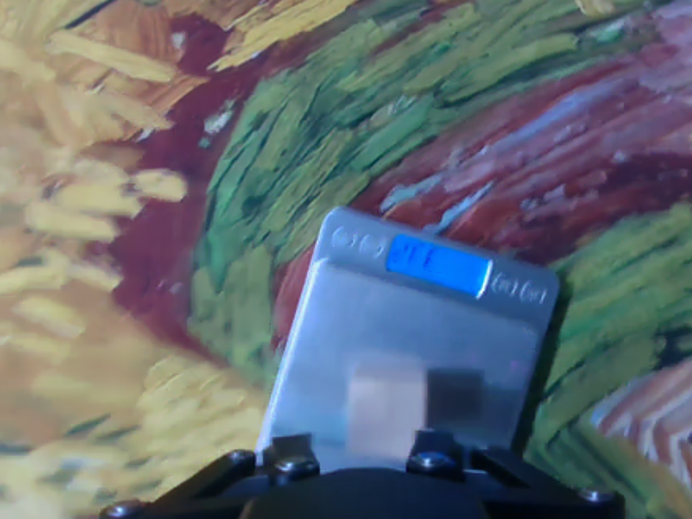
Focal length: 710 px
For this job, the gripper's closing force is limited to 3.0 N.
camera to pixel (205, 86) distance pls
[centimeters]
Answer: roughly 32.0 centimeters
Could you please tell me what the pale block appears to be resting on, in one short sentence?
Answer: The pale block appears to be resting on a silver digital scale.
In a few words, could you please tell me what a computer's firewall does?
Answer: Filters network traffic
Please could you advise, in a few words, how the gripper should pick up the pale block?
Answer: Grip opposite sides gently, lift straight up
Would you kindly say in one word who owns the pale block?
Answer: Unknown
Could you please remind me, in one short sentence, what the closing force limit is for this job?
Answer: The closing force limit is 3.0 N.
